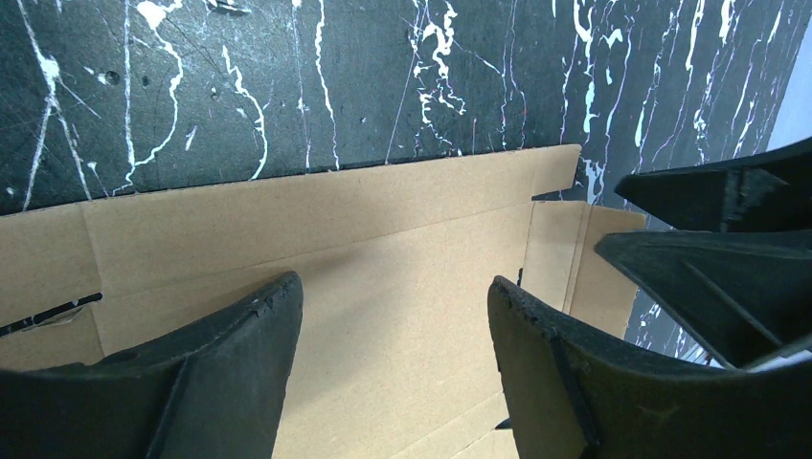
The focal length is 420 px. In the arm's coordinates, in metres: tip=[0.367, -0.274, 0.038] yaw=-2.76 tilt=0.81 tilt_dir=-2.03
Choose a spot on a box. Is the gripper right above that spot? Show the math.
Box: pixel (395, 236)
Spot straight below the gripper: (358, 261)
Gap right in the picture: about 0.018 m
Gap up in the picture: about 0.006 m
Picture right, in the arm's axes = (cos(yaw), sin(yaw)) = (cos(-2.76), sin(-2.76)) = (-0.928, -0.372)
Picture up, in the arm's axes = (-sin(yaw), cos(yaw)) = (0.372, -0.928)
Move = gap right * picture right + gap up * picture up = 0.018 * (-0.928, -0.372) + 0.006 * (0.372, -0.928) = (-0.014, -0.012) m
New position = tip + move = (0.367, -0.274) + (-0.014, -0.012) = (0.353, -0.286) m
Distance to move = sqrt((-0.014)^2 + (-0.012)^2) = 0.018 m
Lined up (within 0.02 m)? 0.018 < 0.02, so yes
